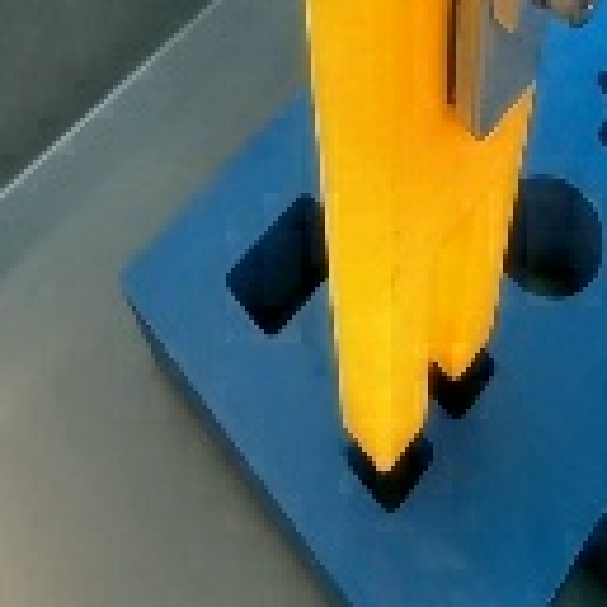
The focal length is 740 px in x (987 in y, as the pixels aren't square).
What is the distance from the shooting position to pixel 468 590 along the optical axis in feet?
0.747

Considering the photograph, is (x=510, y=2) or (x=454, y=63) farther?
(x=454, y=63)

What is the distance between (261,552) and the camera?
11.43 inches

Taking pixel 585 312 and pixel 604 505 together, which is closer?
pixel 604 505

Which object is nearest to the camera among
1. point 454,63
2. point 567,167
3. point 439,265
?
point 454,63

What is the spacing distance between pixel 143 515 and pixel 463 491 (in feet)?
0.425

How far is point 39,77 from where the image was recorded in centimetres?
36.5

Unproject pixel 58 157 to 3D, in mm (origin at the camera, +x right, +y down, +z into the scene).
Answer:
(-120, -55, 376)

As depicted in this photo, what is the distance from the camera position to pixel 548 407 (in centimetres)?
24.5

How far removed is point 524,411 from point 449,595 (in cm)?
5.2

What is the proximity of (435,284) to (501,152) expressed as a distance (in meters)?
0.043

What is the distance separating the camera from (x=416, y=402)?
219 millimetres

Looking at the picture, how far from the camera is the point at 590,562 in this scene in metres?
0.263

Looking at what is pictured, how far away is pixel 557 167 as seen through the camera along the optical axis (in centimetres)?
28.0

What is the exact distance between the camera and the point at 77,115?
383mm

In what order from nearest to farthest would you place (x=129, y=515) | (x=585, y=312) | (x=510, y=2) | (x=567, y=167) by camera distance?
(x=510, y=2), (x=585, y=312), (x=567, y=167), (x=129, y=515)

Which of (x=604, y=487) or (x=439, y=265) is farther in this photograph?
(x=604, y=487)

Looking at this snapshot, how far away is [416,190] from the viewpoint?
15.2 centimetres

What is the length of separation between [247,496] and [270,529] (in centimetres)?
1.4

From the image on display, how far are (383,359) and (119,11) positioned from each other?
251 millimetres

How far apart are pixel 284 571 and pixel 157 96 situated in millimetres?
196

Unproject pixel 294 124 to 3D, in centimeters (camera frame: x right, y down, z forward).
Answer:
(-0.4, -5.6, 30.4)

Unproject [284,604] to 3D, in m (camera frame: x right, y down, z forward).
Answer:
(-0.006, 0.082, 0.282)
